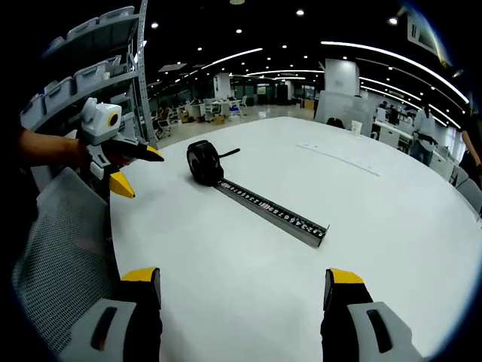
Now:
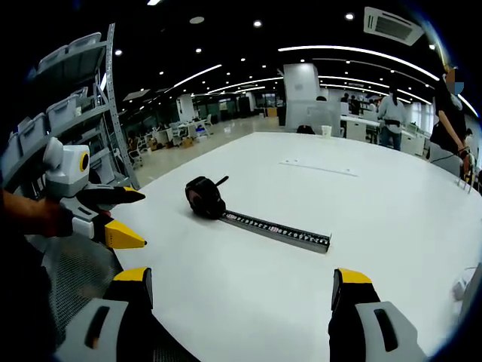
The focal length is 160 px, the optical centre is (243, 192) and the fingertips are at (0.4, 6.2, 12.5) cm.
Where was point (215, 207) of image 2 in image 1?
[211, 172]
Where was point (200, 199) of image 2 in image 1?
[198, 162]
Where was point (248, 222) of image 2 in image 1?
[241, 193]
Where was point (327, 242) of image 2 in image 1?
[321, 234]
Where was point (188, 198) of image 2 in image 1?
[188, 161]
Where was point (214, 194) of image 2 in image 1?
[211, 158]
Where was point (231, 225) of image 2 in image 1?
[224, 195]
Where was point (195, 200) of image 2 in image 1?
[193, 164]
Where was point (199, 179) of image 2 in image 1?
[202, 142]
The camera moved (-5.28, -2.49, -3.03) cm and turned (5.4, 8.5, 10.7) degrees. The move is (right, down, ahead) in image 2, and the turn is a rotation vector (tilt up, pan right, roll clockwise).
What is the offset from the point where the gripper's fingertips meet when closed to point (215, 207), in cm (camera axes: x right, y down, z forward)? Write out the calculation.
In image 1: (211, 172)
Lens distortion: small
With the camera's turn undone = (211, 172) rotated by (-5.4, -8.5, -10.7) degrees = (184, 195)
Parallax in x = 184 - 215 = -31 px
Pixels from centre = 184 - 243 = -59 px
Depth = (focal length · move right - pixels from centre · move ahead) / parallax = (160 · (-5.28) - (-59) · (-3.03)) / (-31) = (-844.8 - 178.77) / (-31) = -1023.57 / (-31) = 33.0 cm
Right of the camera = (x - centre x) · depth / focal length = (215 - 243) · 33.0 / 160 = -5.8 cm
Down from the camera = (y - centre y) · depth / focal length = (207 - 192) · 33.0 / 160 = 3.1 cm
From the fingertips = (right, down, depth) - fingertips = (-5.8, 3.1, 33.0) - (0.4, 6.2, 12.5) = (-6.2, -3.1, 20.5) cm
Would closing now pinch that exact spot? no
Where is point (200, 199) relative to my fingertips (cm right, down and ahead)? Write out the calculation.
In image 1: (198, 162)
Lens distortion: small
With the camera's turn undone = (198, 162) rotated by (-5.4, -8.5, -10.7) degrees = (168, 188)
Parallax in x = 168 - 200 = -32 px
Pixels from centre = 168 - 243 = -75 px
Depth = (focal length · move right - pixels from centre · move ahead) / parallax = (160 · (-5.28) - (-75) · (-3.03)) / (-32) = (-844.8 - 227.25) / (-32) = -1072.05 / (-32) = 33.5 cm
Right of the camera ≈ -9.1 cm
Down from the camera ≈ 1.6 cm
From the fingertips = (right, down, depth) - fingertips = (-9.1, 1.6, 33.5) - (0.4, 6.2, 12.5) = (-9.5, -4.6, 21.0) cm
Would closing now pinch that exact spot? no
